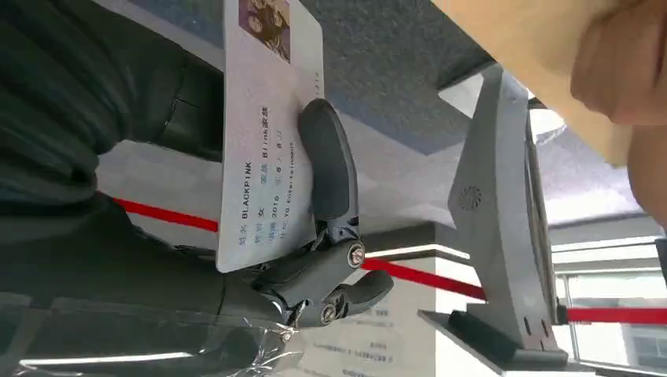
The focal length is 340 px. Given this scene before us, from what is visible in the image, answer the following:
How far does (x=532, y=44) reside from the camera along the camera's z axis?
26.7 cm

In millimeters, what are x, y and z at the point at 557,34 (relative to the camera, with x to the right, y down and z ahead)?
(171, -120, 257)

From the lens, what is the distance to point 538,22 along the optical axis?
24.9 centimetres

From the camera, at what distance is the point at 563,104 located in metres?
0.332

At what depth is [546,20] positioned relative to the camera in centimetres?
24.7

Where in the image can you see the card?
(264,133)

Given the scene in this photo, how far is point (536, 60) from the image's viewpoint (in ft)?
0.923

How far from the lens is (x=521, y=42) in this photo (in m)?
0.266

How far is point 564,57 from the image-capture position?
27.8 centimetres

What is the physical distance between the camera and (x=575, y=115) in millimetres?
344
